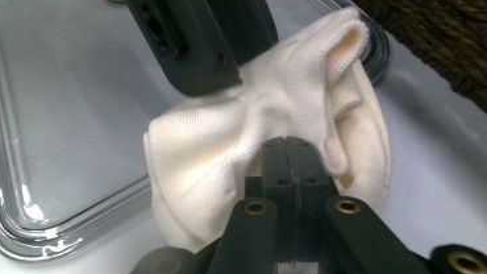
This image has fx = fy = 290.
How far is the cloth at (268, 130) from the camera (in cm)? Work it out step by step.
True span ~ 7.7 cm
Edge pixels: (146, 158), (377, 106)
Span in pixels = sqrt((377 - 146)**2 + (158 - 106)**2) = 237 px
Distance from the camera = focal length * true span / span in pixels = 290 * 7.7 / 237 = 9.4 cm
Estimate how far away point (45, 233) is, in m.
0.116
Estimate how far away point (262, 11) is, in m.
0.118
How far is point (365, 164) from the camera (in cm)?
8.9
